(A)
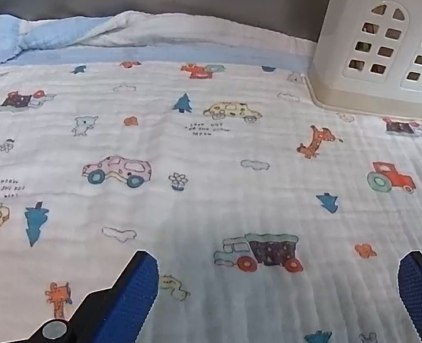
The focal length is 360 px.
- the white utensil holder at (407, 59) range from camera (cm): 27.9
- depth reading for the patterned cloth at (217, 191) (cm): 24.8
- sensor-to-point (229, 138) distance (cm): 28.7
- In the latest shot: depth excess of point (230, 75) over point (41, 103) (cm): 4.8
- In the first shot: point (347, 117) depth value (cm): 32.0
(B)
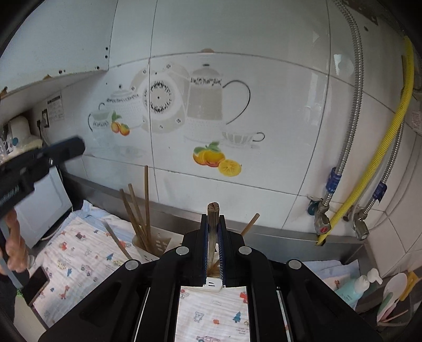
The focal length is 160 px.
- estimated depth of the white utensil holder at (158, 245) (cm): 34.0
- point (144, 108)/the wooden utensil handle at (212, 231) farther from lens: point (144, 108)
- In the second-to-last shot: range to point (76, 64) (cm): 34.7
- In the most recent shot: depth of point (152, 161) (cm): 36.1
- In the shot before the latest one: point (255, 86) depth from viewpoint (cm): 34.0
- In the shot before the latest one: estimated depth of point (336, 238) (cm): 22.6
